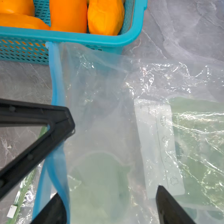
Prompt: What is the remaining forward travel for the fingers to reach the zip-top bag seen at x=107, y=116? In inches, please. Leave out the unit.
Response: 6

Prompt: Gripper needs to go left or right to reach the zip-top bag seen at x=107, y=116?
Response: left

